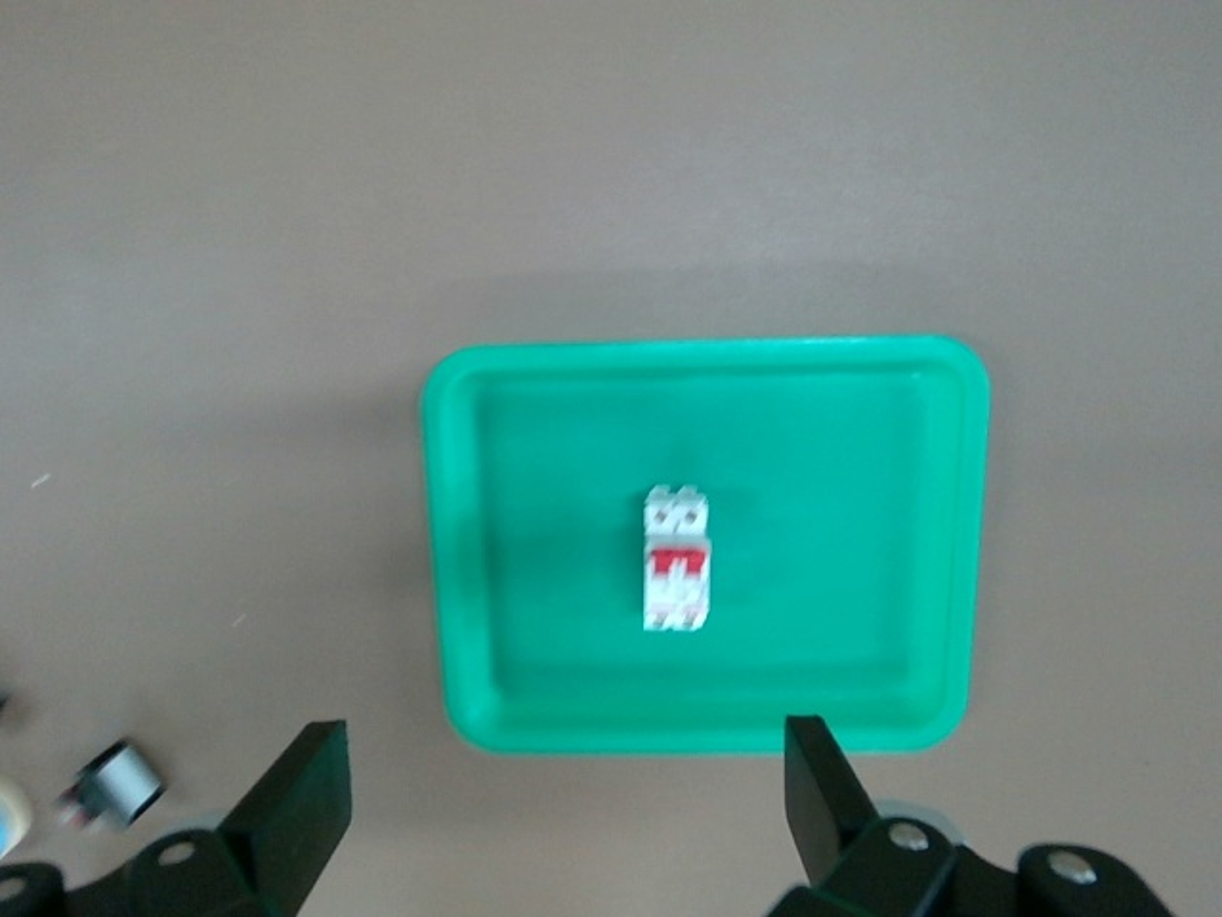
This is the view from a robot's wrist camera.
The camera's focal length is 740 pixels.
**Question:** Tell me the distance between the camera and the tray.
**Answer:** Roughly 46.2 centimetres from the viewpoint.

**Question:** how wide the tray is?
**Answer:** My estimate is 33.6 centimetres.

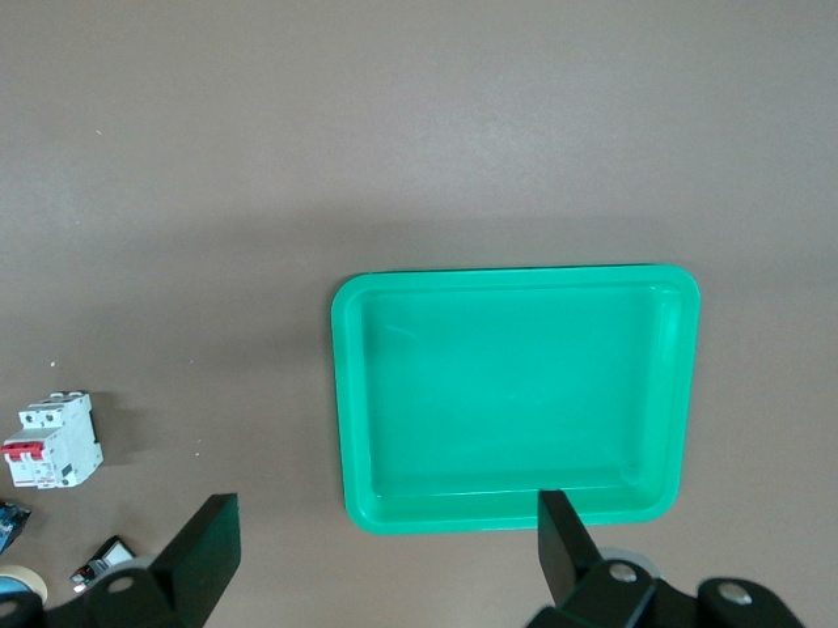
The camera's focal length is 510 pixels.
**Question:** Tell me the distance between the camera and the tray.
**Answer:** Roughly 49.6 centimetres from the viewpoint.

